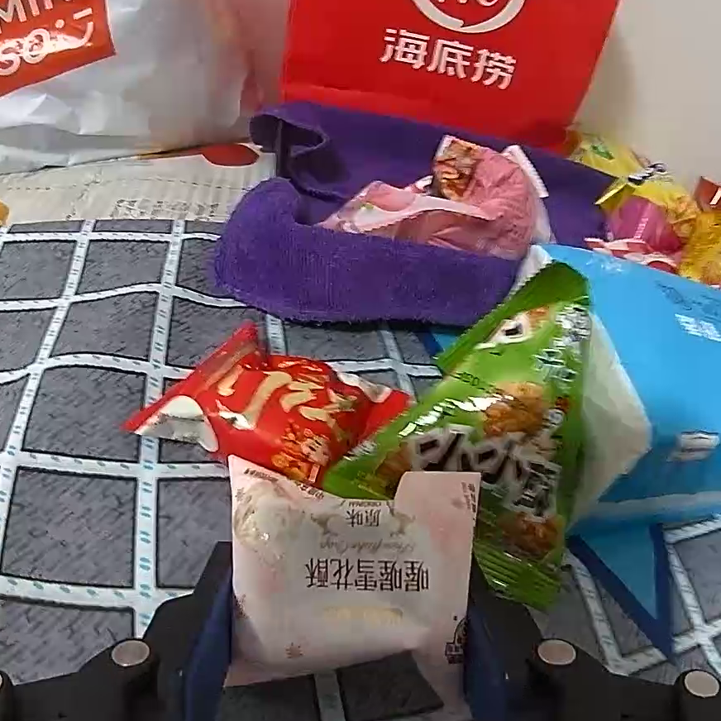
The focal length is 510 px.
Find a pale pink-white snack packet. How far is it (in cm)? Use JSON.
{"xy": [334, 581], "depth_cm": 9.7}
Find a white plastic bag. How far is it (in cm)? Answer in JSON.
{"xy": [118, 63], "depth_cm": 22.5}
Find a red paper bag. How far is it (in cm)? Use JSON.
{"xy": [444, 7], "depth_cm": 25.0}
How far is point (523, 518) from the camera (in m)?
0.126
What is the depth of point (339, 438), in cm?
13.3
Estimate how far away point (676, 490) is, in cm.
13.0
